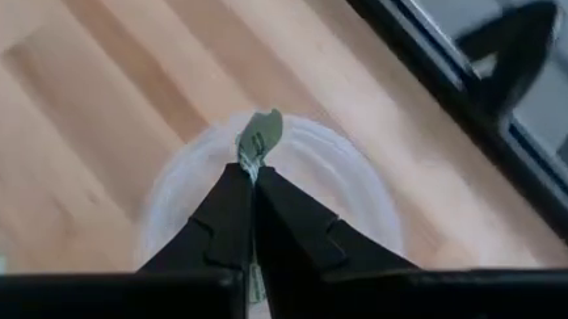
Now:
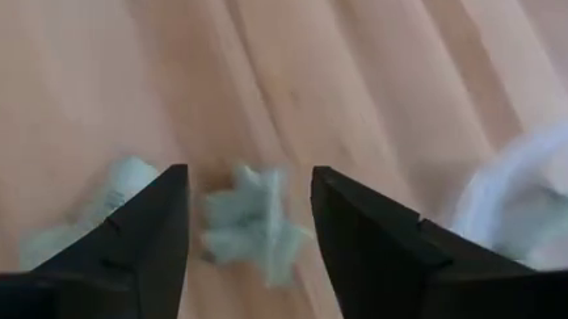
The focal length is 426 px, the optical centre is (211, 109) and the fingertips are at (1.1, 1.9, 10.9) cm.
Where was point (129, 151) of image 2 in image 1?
out of view
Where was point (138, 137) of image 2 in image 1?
out of view
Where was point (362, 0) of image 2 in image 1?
[49, 67]
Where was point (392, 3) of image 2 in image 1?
[78, 61]
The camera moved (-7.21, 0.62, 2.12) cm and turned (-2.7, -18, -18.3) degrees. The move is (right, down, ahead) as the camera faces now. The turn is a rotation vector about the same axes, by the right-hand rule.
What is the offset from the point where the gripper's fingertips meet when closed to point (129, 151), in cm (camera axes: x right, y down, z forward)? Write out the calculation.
Same point in image 1: out of view, so can't triangulate
Estimated depth ≈ 18.5 cm
Right of the camera = (x - centre x) · depth / focal length = (129 - 211) · 18.5 / 426 = -3.6 cm
Down from the camera = (y - centre y) · depth / focal length = (151 - 109) · 18.5 / 426 = 1.8 cm
Offset = (right, down, depth) - fingertips = (-3.6, 1.8, 18.5) - (1.1, 1.9, 10.9) = (-4.7, -0.1, 7.6) cm
Between the fingers? no
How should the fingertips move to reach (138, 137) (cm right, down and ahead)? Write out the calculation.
Same point in image 1: out of view, so can't triangulate
Estimated depth ≈ 18.6 cm
Right of the camera = (x - centre x) · depth / focal length = (138 - 211) · 18.6 / 426 = -3.2 cm
Down from the camera = (y - centre y) · depth / focal length = (137 - 109) · 18.6 / 426 = 1.2 cm
Offset = (right, down, depth) - fingertips = (-3.2, 1.2, 18.6) - (1.1, 1.9, 10.9) = (-4.3, -0.7, 7.7) cm
Between the fingers? no
